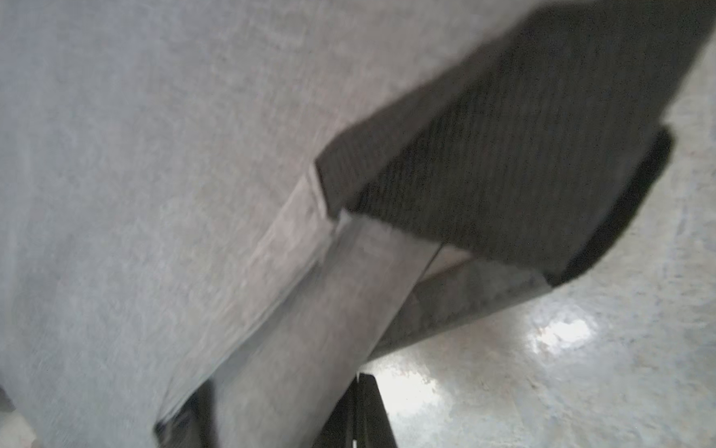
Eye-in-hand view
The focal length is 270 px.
(1) Could you estimate how far pixel x=430, y=391 is from the camera? Measure in inches.
Solution: 4.7 in
(2) Say which is more distant from the camera: pixel x=142, y=393 or pixel x=592, y=315.
Solution: Pixel x=142, y=393
(3) How far is pixel x=116, y=104 from me, looking through this camera? Measure in inches.
Solution: 5.3 in
(4) please estimate depth for pixel x=104, y=267
Measure in inches.
Solution: 5.4 in
(5) Quick check: how far is pixel x=104, y=267 from pixel x=79, y=165? Measure in inches.
Solution: 2.1 in
